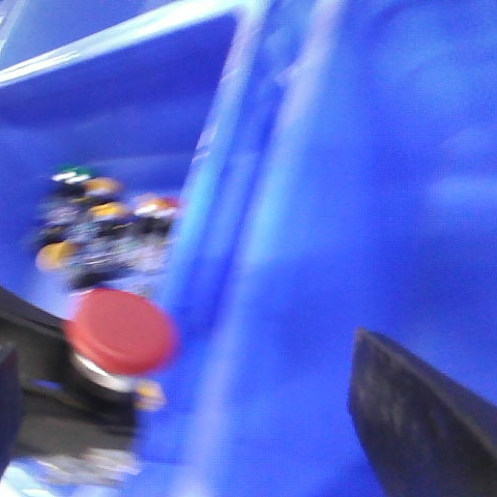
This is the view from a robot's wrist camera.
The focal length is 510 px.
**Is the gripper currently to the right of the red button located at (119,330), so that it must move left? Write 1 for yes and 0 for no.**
1

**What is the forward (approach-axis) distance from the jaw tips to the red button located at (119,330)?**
around 5.2 cm

